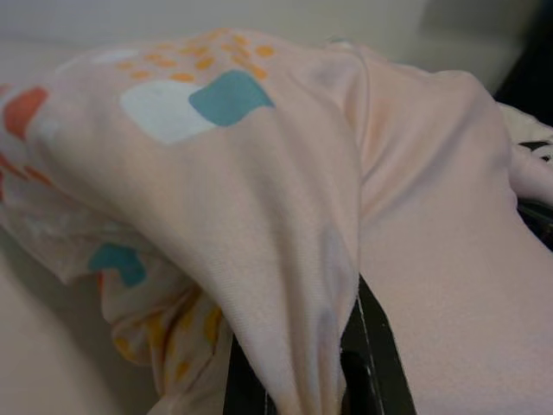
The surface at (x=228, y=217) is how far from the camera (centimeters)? About 6.8 centimeters from the camera.
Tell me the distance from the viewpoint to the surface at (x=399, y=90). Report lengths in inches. Roughly 5.9 inches from the viewpoint.
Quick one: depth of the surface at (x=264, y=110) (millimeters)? The camera is 90 millimeters from the surface at (x=264, y=110).
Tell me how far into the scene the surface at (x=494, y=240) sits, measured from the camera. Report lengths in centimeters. That's 12.3 centimeters.
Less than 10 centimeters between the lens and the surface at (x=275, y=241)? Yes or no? yes
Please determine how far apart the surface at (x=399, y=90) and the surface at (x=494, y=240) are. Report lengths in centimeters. Best guess: 7.1 centimeters.
